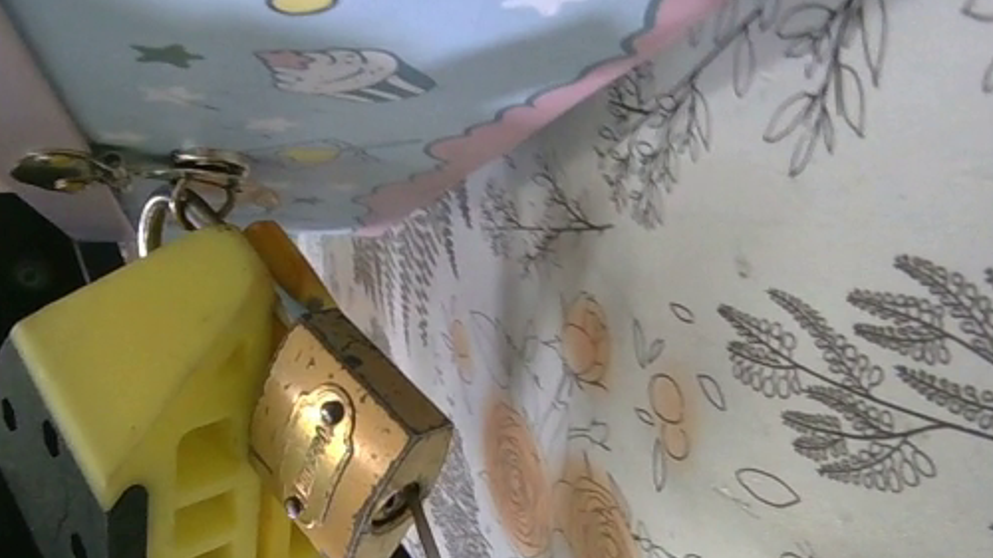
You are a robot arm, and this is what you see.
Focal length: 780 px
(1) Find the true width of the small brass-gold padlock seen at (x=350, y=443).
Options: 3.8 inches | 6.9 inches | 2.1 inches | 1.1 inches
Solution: 1.1 inches
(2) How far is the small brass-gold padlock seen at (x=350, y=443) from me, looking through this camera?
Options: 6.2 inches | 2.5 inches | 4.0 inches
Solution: 4.0 inches
